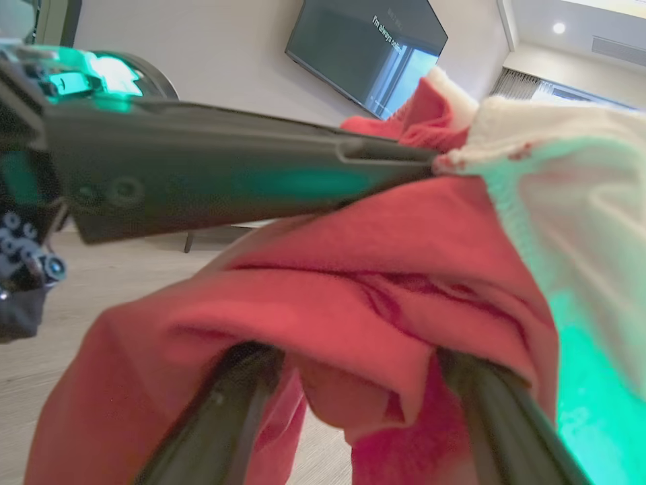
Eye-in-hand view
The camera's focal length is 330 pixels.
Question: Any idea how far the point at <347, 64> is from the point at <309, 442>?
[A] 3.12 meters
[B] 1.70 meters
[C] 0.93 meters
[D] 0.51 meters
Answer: B

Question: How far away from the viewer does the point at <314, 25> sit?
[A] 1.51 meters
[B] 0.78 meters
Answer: A

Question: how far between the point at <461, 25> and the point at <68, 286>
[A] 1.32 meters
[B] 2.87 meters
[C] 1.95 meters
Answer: B

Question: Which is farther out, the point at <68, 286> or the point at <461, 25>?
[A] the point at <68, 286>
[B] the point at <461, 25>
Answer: B

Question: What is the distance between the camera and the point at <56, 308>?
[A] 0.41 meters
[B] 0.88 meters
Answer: B

